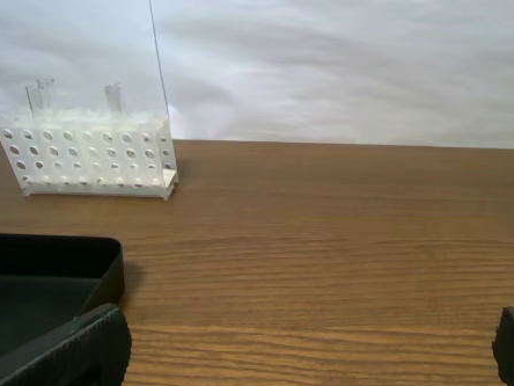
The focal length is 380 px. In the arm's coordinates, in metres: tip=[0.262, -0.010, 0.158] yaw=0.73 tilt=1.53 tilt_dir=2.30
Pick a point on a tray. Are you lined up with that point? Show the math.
Tray: pixel (23, 279)
Spot straight below the gripper: below the image
Error right in the image ≈ -0.257 m
Error up in the image ≈ 0.186 m
Image right, in the arm's axes = (cos(yaw), sin(yaw)) = (cos(0.73), sin(0.73)) = (0.745, 0.667)
Image up, in the arm's axes = (-sin(yaw), cos(yaw)) = (-0.667, 0.745)
Move = error right · image right + error up · image up = -0.257 · (0.745, 0.667) + 0.186 · (-0.667, 0.745) = (-0.316, -0.033) m
Goal = tip + move = (0.262, -0.010) + (-0.316, -0.033) = (-0.054, -0.043) m
Length of the move = √((-0.316)² + (-0.033)²) = 0.318 m
Lined up (within 0.02 m)? 0.318 ≥ 0.02, so no
